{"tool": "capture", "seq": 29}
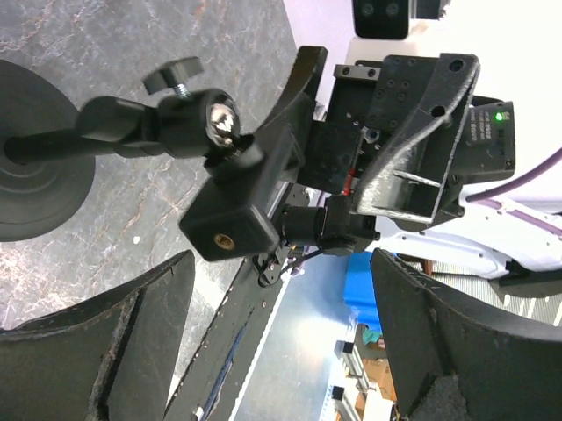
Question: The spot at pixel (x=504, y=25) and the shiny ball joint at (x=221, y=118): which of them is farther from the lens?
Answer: The spot at pixel (x=504, y=25)

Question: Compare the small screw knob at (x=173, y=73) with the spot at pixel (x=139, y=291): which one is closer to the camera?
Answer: The spot at pixel (x=139, y=291)

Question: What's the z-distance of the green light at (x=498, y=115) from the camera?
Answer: 9.9 inches

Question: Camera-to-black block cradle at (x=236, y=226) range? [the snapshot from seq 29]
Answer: 5.1 inches

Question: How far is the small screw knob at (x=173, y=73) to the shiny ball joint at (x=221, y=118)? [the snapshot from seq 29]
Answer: 0.9 inches

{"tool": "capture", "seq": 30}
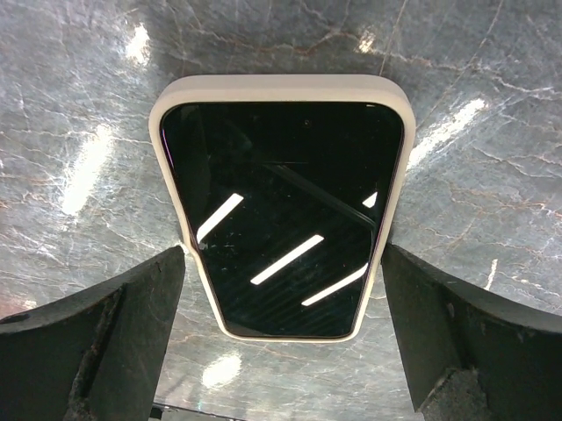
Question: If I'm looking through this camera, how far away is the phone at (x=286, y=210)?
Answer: 4.8 inches

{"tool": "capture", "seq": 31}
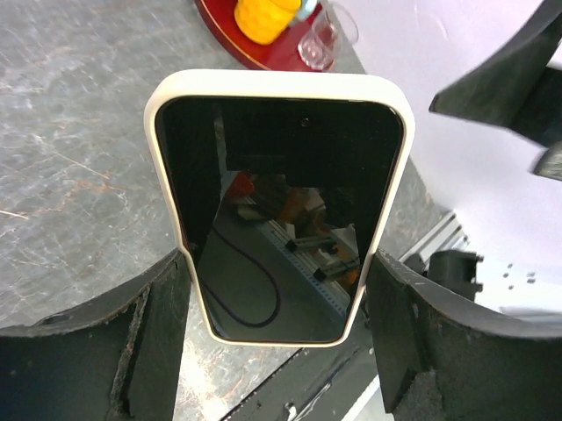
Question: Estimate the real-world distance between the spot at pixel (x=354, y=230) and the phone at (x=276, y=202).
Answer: 1.2 inches

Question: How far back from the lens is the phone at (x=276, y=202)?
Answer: 4.7 inches

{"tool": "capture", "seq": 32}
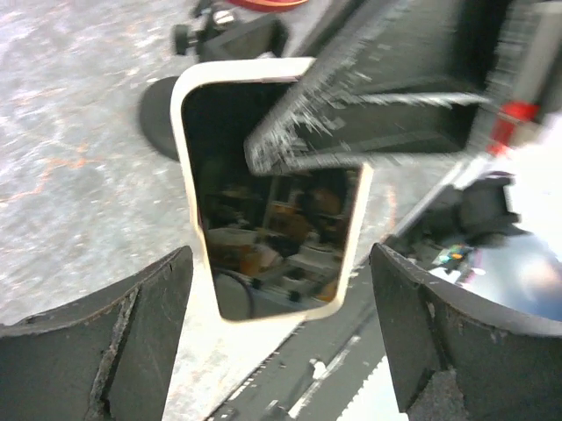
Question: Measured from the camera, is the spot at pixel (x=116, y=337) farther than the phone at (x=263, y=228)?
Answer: No

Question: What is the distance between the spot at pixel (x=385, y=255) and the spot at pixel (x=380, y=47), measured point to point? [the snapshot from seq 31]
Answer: 30.3 inches

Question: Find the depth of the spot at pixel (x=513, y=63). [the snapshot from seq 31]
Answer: 9.2 inches

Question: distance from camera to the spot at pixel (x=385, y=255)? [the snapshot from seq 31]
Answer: 5.2 inches

